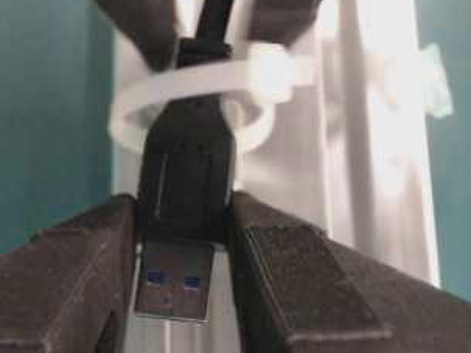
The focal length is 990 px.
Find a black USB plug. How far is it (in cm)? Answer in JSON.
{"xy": [188, 151], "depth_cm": 16.2}
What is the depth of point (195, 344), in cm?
18.6
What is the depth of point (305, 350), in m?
0.083
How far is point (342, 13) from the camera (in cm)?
21.0
